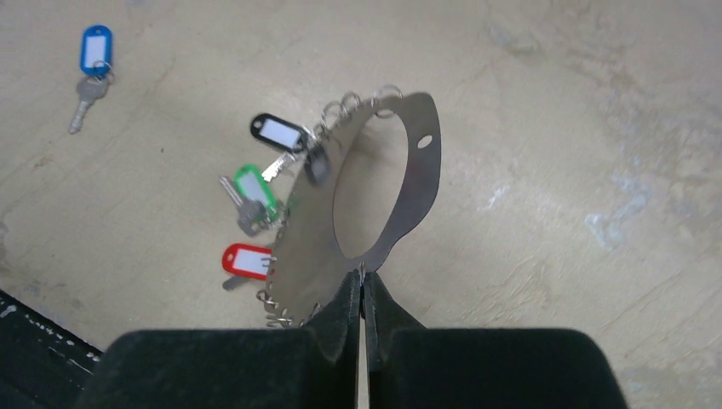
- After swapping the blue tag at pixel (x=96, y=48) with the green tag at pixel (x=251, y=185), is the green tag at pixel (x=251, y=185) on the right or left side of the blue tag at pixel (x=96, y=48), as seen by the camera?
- Left.
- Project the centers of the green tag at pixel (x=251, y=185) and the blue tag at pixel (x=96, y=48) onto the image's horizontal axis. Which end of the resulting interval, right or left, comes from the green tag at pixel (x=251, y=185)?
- Right.
